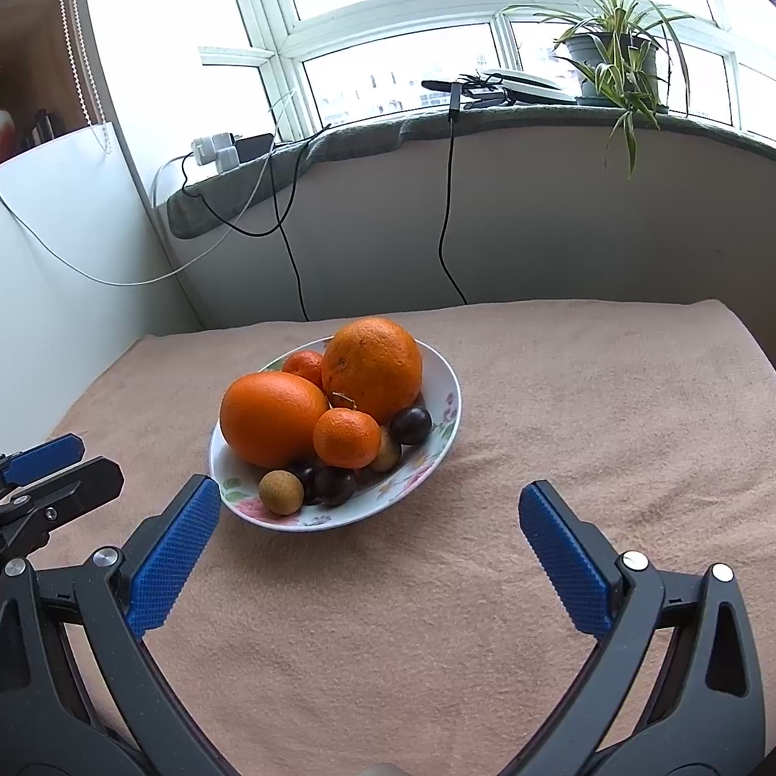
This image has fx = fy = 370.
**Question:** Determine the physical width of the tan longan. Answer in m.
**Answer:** about 0.026m

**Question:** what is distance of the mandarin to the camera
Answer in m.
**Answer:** about 0.191m

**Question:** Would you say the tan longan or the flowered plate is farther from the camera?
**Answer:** the flowered plate

